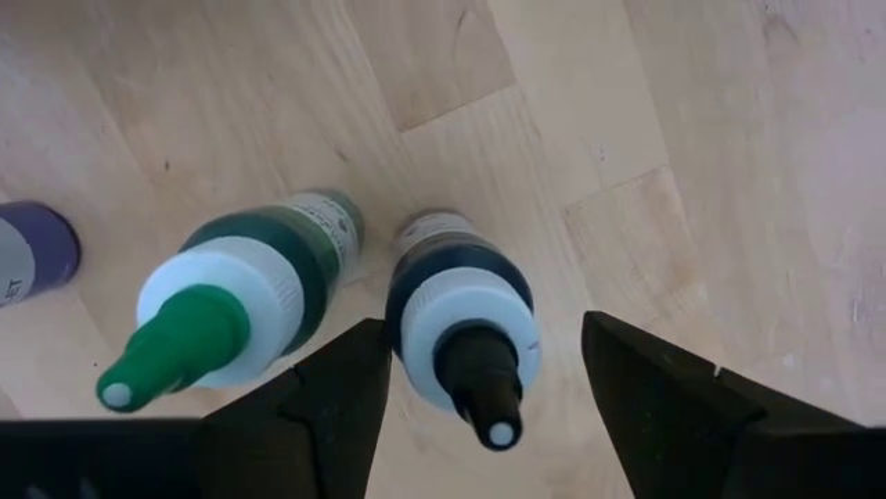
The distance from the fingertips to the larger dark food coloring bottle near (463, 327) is 1.2 inches.
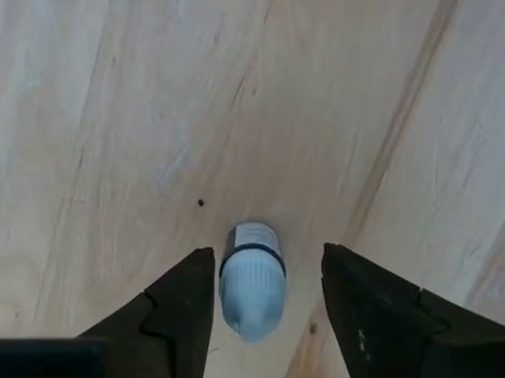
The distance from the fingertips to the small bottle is 0.5 inches.
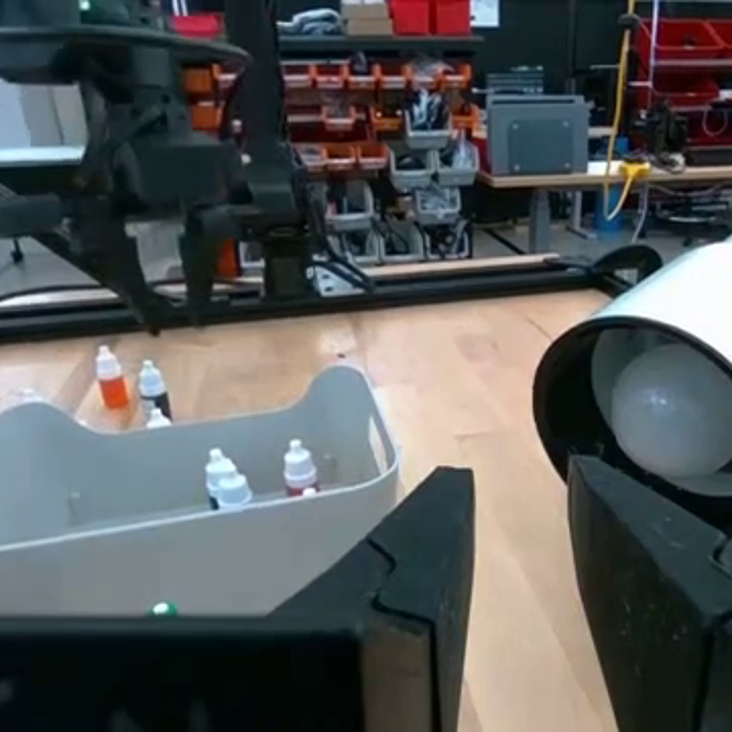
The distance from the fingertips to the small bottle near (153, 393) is 17.1 inches.
